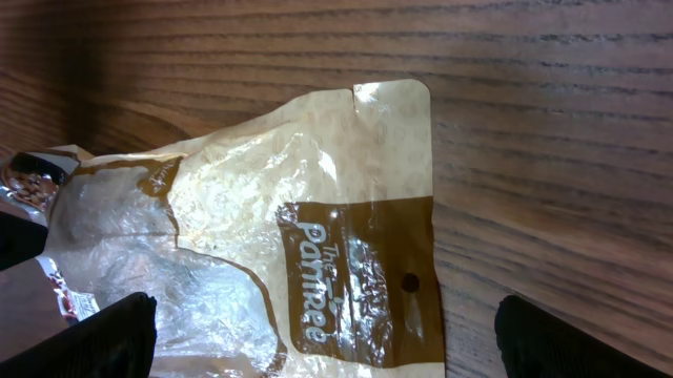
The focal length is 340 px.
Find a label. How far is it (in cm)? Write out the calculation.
Location: (365, 311)
Endpoints: (288, 289), (435, 277)
Size in the image = √((435 - 288)² + (289 - 277)²) = 147 px
Real size ≈ 6.3 cm
Distance from the camera = focal length × real size / size in the image = 340 × 6.3 / 147 = 14.6 cm
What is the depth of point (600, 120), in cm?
10.6
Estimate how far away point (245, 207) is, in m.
0.144
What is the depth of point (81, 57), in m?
0.193
